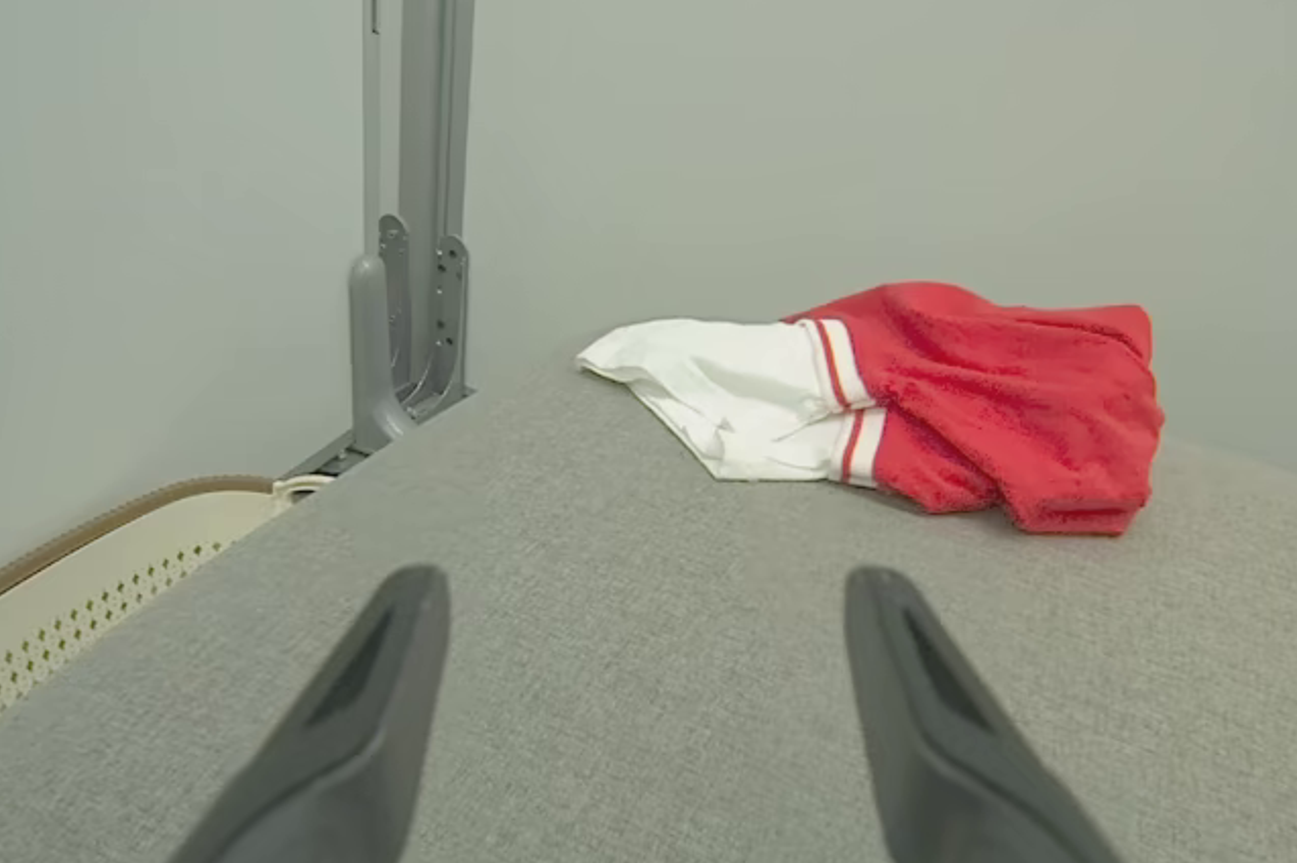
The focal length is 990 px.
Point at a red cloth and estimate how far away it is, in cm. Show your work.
Location: (1017, 389)
Edge pixels: (869, 394), (1159, 427)
Span in pixels = sqrt((1159 - 869)^2 + (427 - 394)^2) = 292 px
Real span: about 11.2 cm
Distance = focal length * real span / span in pixels = 990 * 11.2 / 292 = 38.0 cm
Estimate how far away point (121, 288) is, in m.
0.639
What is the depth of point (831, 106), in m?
0.785
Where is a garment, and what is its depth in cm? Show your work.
Location: (935, 395)
Edge pixels: (578, 361), (1159, 427)
Span in pixels = sqrt((1159 - 578)^2 + (427 - 361)^2) = 585 px
Real span: about 25.1 cm
Distance = focal length * real span / span in pixels = 990 * 25.1 / 585 = 42.5 cm
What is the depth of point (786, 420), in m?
0.420
